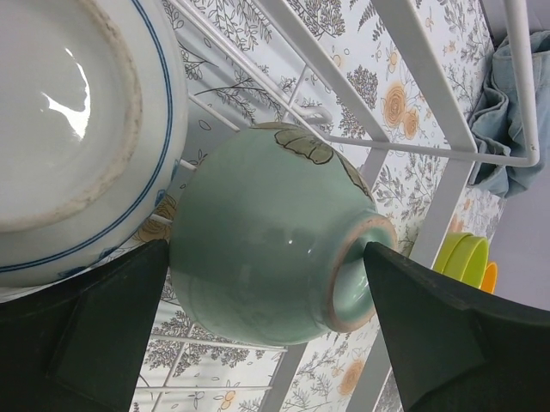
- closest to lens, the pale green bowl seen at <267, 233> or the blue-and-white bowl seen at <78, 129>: blue-and-white bowl
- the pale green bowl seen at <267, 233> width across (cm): 8
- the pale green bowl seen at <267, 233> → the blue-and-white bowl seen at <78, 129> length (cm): 7
